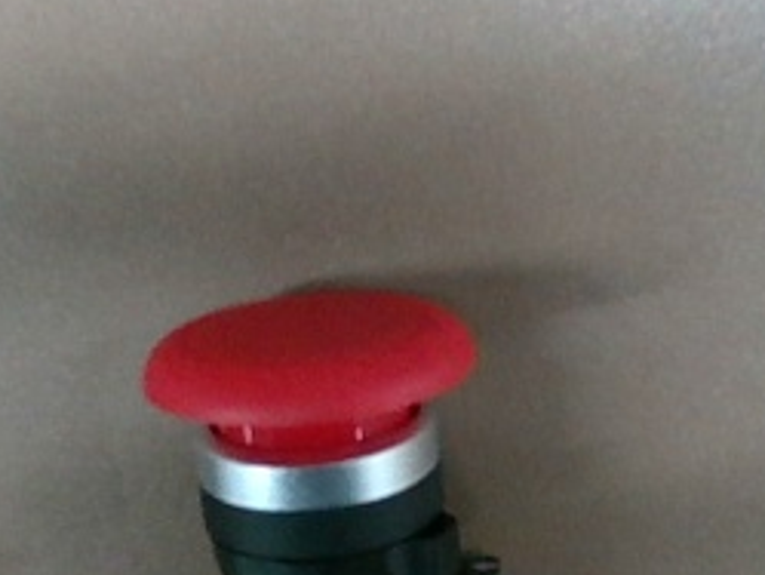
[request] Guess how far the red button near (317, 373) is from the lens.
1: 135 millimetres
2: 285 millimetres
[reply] 1
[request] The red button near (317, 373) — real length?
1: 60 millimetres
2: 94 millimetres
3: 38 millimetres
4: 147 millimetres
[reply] 3
